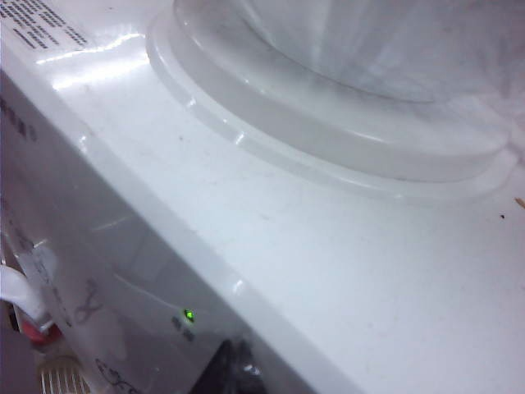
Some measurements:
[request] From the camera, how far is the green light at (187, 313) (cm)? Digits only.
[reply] 11.7
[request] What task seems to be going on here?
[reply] The camera is close to a white machine-like object, but the photo doesn't show clearly what task is being done.
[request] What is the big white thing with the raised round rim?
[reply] It looks like the top of a white appliance or machine with a round opening or fitting, though its exact type isn't clear.
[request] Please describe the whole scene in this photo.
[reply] A glossy white surface with a raised round rim fills most of the view, and the inside of the rim looks pale and shiny. Below its edge is a grey, reflective front panel with dark markings and a small glowing green spot. Part of a white object, something red and a ribbed beige item can be seen at the lower left.
